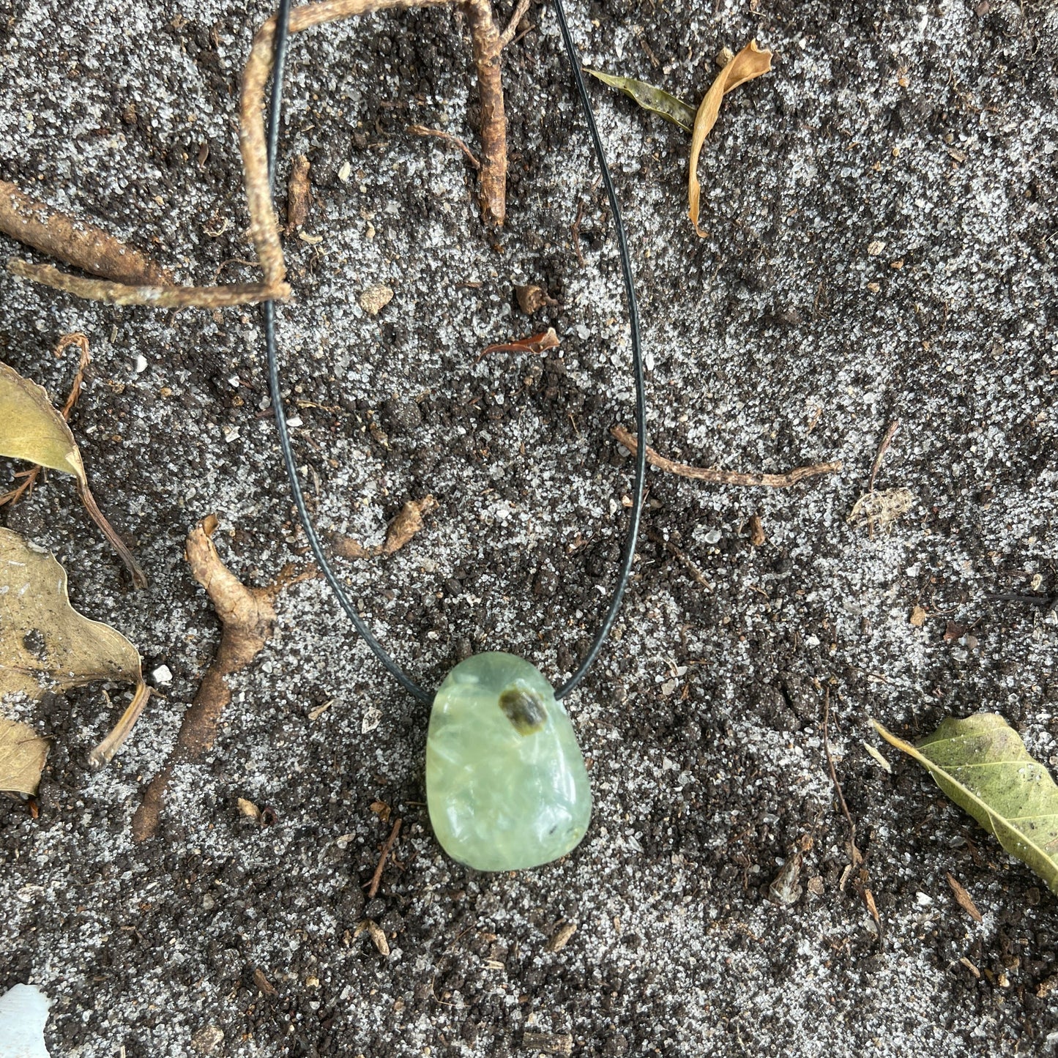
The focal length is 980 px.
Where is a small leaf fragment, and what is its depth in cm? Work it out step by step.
Position in the image: (712, 110)
Opposite edges: (691, 222), (753, 40)
Apparent span = sqrt((753 - 691)^2 + (222 - 40)^2) = 192 px
Actual span: about 2.6 cm
Depth = focal length * actual span / apparent span = 980 * 2.6 / 192 = 13.3 cm
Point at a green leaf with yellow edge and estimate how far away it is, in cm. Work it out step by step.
Position in the image: (649, 99)
Opposite edges: (585, 66), (693, 121)
Apparent span = sqrt((693 - 585)^2 + (121 - 66)^2) = 121 px
Actual span: about 1.7 cm
Depth = focal length * actual span / apparent span = 980 * 1.7 / 121 = 13.8 cm
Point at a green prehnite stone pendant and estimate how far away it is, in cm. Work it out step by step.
Position in the image: (503, 768)
Opposite edges: (484, 654), (522, 867)
Apparent span = sqrt((522 - 484)^2 + (867 - 654)^2) = 216 px
Actual span: about 2.9 cm
Depth = focal length * actual span / apparent span = 980 * 2.9 / 216 = 13.2 cm
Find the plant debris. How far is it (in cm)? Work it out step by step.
Position in the image: (228, 660)
Opposite edges: (151, 835), (215, 518)
Apparent span = sqrt((215 - 151)^2 + (835 - 518)^2) = 323 px
Actual span: about 4.6 cm
Depth = focal length * actual span / apparent span = 980 * 4.6 / 323 = 14.0 cm
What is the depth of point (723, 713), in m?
0.144
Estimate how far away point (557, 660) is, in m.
0.144
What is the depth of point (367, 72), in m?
0.133
